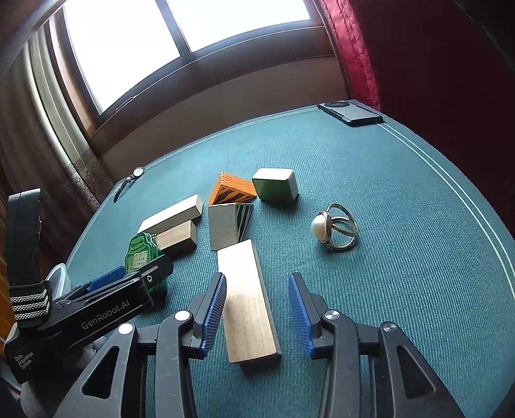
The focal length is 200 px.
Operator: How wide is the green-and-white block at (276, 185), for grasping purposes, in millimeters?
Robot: Around 43 millimeters.
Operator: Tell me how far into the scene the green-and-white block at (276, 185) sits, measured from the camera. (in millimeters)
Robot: Around 185 millimeters.
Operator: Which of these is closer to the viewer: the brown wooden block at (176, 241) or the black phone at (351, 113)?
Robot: The brown wooden block.
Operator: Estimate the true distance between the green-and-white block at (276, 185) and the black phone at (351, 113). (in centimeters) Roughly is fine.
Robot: Around 26 centimeters.
